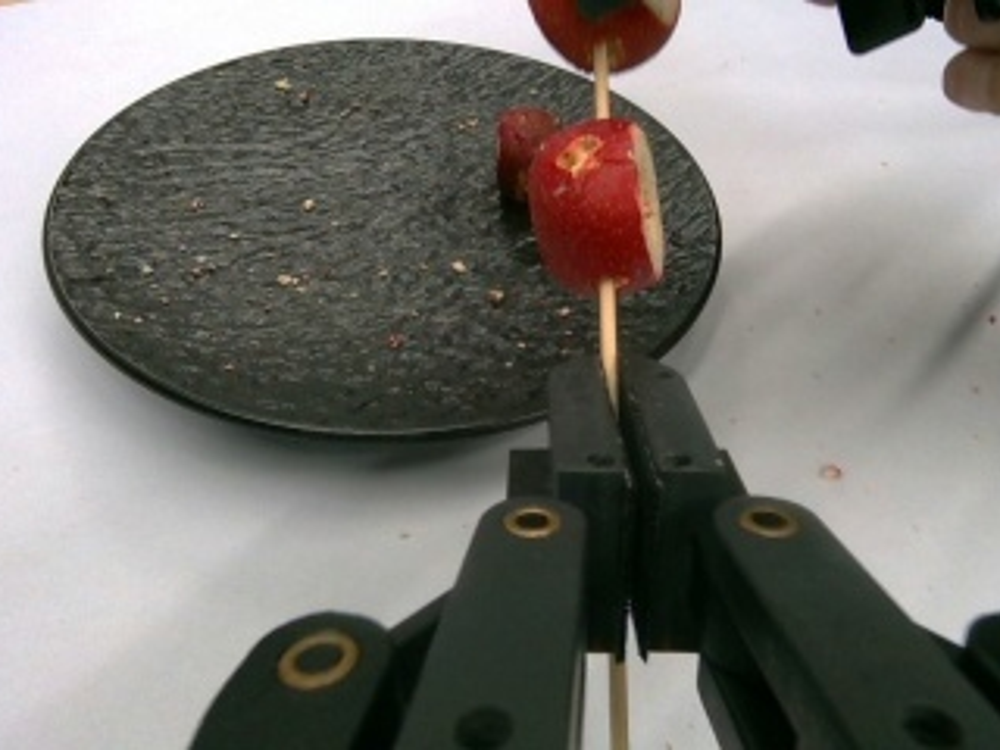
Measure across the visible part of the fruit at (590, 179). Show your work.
Actual span ≈ 2.3 cm
Edge pixels: (584, 124), (603, 279)
Span in pixels = sqrt((603 - 584)^2 + (279 - 124)^2) = 156 px
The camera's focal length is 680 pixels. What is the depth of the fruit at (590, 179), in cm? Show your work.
Distance from the camera = focal length * actual span / span in pixels = 680 * 2.3 / 156 = 10.0 cm
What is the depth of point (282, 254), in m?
0.211
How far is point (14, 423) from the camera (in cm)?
17.5
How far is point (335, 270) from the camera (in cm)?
20.9
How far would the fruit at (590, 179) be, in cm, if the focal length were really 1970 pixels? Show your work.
Distance from the camera = focal length * actual span / span in pixels = 1970 * 2.3 / 156 = 29.0 cm
